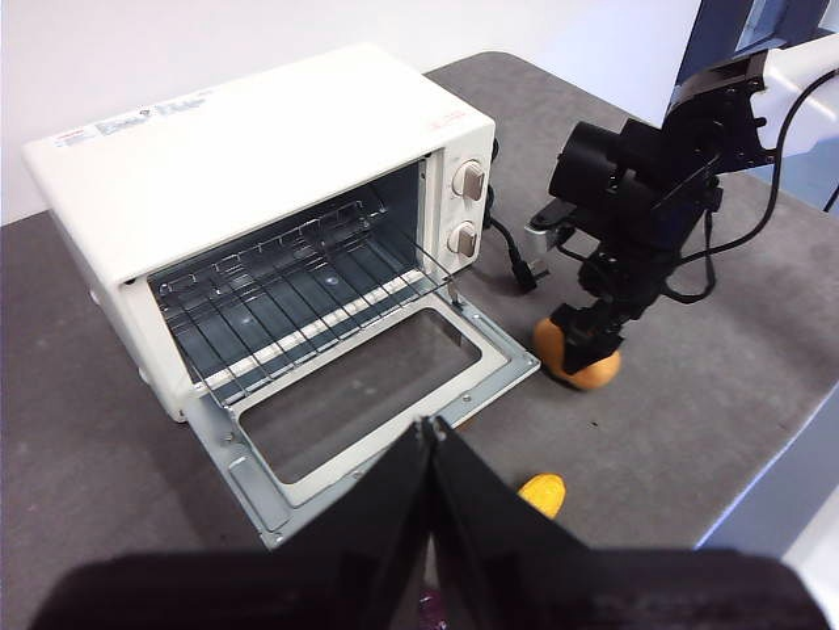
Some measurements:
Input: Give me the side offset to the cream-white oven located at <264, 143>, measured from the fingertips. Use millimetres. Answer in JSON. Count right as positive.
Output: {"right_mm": -142}
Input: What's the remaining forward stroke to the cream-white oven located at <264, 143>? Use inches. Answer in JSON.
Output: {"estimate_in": 16.7}
